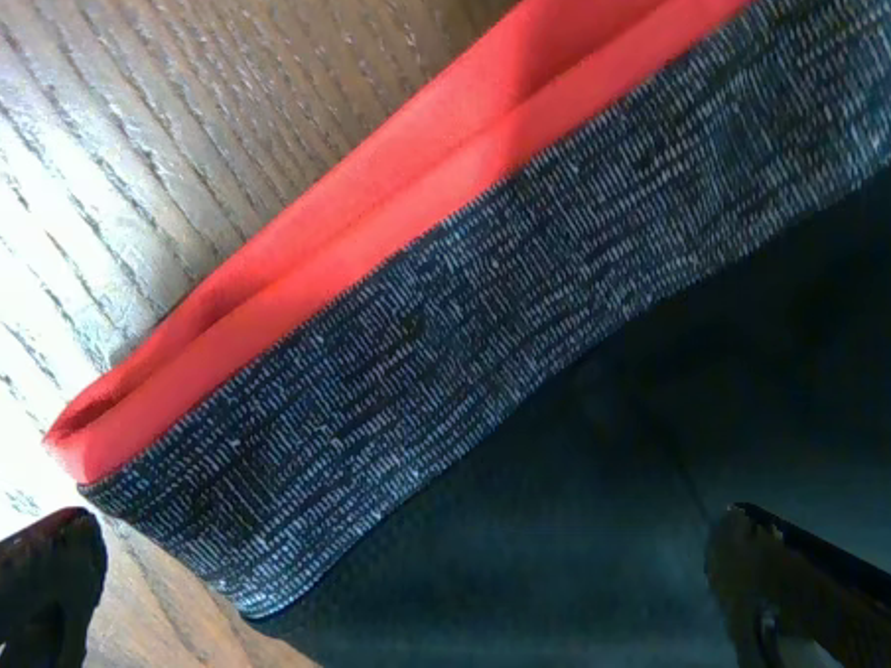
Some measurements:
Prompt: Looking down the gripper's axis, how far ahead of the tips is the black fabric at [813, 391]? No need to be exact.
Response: 5 cm

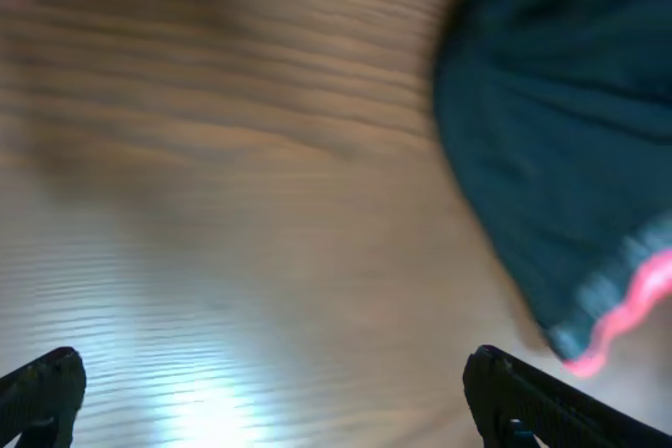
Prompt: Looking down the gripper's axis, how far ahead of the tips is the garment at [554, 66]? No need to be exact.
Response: 24 cm

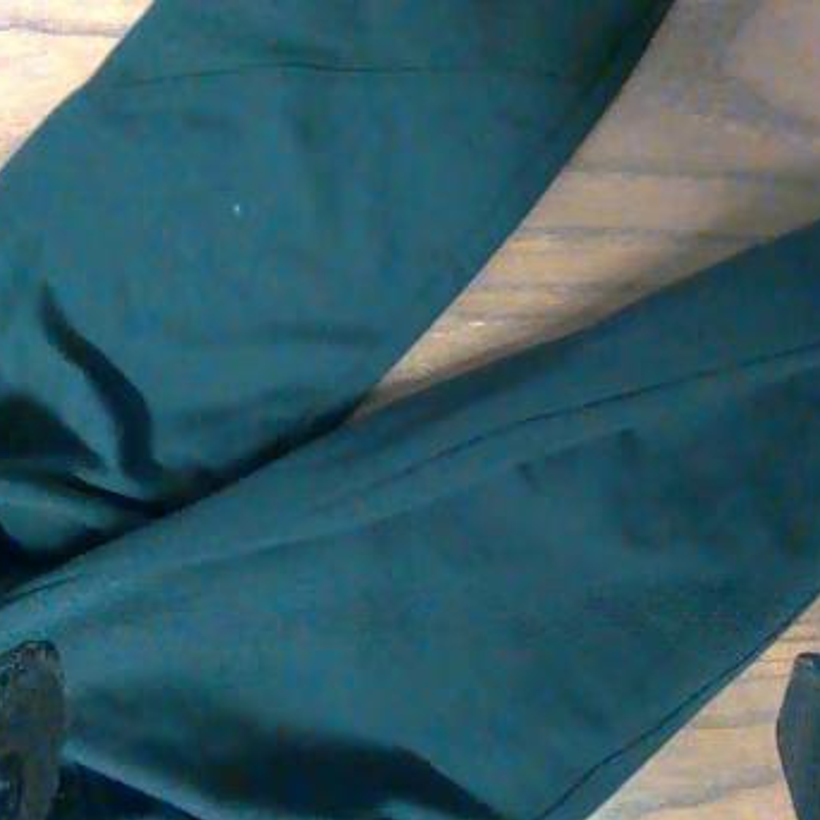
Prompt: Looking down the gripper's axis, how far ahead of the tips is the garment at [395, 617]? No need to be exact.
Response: 13 cm

